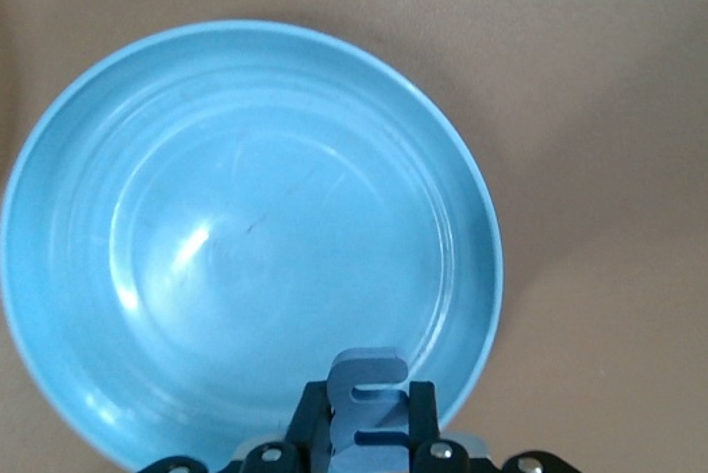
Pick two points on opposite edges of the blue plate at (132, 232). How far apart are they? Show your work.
Physical size ≈ 20.0 cm
Edges: (0, 286), (488, 193)
Apparent size = √((488 − 0)² + (286 − 193)²) = 497 px
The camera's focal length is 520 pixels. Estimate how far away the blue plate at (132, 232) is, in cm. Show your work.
Distance = focal length × physical size / apparent size = 520 × 20.0 / 497 = 20.9 cm
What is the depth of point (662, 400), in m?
0.253
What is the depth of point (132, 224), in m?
0.224
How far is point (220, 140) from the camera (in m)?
0.219
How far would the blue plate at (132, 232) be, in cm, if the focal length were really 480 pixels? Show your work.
Distance = focal length × physical size / apparent size = 480 × 20.0 / 497 = 19.3 cm
